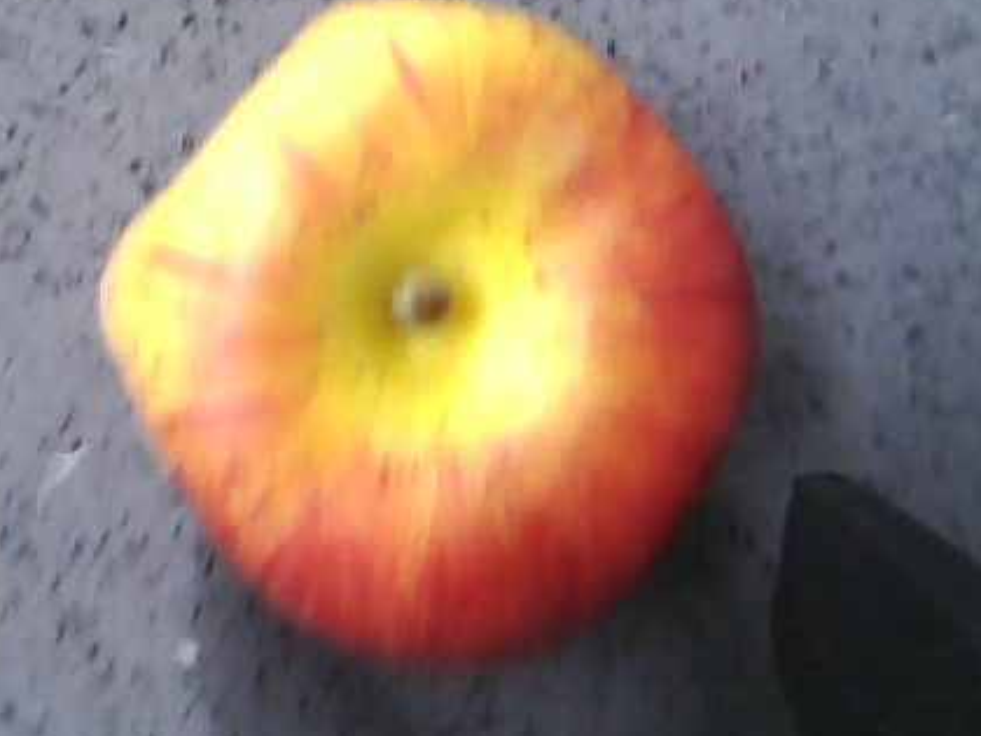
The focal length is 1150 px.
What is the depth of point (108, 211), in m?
0.18
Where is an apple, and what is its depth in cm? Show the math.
Location: (430, 314)
Edge pixels: (233, 561), (651, 108)
Span in pixels = sqrt((651 - 233)**2 + (561 - 108)**2) = 616 px
Real span ~ 6.8 cm
Distance = focal length * real span / span in pixels = 1150 * 6.8 / 616 = 12.7 cm
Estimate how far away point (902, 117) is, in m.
0.19
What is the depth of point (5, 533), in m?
0.17
